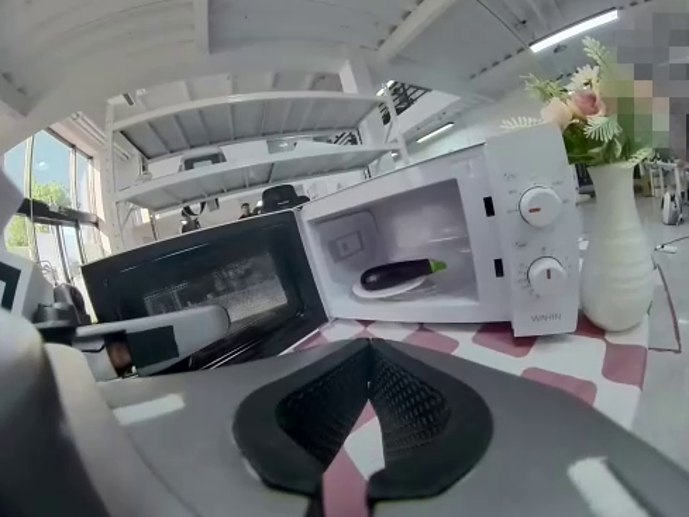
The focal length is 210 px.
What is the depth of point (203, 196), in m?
1.337
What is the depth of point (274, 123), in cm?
147.3
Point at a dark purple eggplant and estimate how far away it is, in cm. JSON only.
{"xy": [400, 272], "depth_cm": 37.7}
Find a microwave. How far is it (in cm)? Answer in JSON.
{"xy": [529, 238], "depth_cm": 19.7}
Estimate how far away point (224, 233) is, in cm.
28.9
